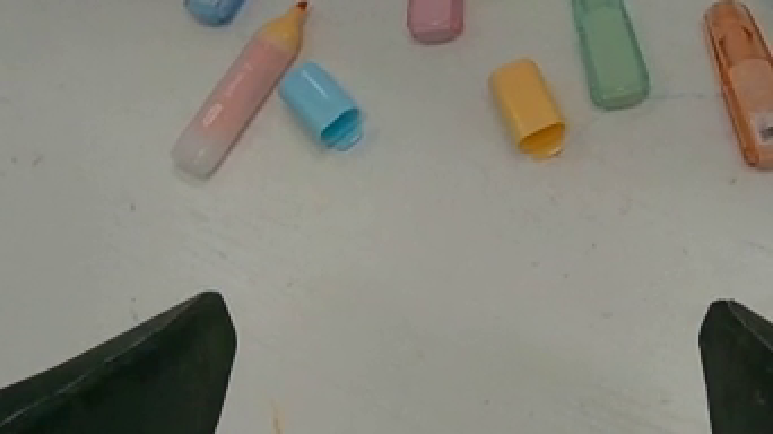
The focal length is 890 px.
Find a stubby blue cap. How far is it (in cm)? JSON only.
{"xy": [317, 100], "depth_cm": 41.2}
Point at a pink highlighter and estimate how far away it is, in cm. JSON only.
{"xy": [435, 10], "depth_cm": 42.7}
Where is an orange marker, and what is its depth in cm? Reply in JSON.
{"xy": [769, 129], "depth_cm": 36.9}
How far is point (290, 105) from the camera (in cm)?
42.1
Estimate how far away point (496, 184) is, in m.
0.397
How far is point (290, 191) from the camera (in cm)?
41.5
